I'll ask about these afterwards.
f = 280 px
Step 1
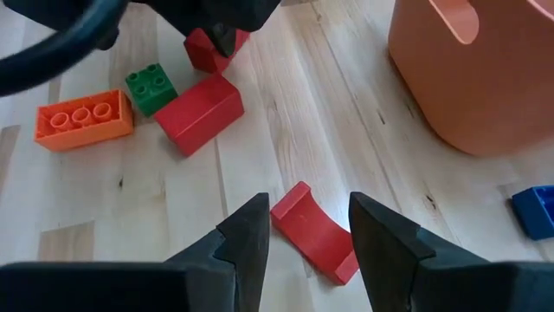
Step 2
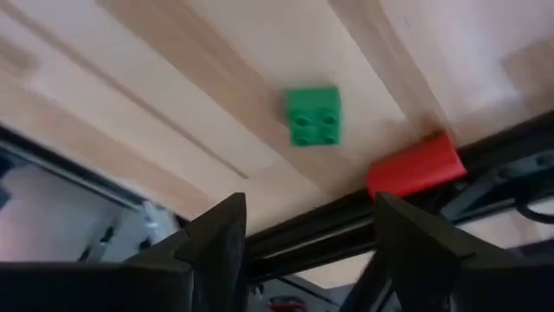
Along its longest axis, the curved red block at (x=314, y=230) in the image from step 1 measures 60 mm.
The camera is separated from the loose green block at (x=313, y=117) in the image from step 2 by 172 mm.
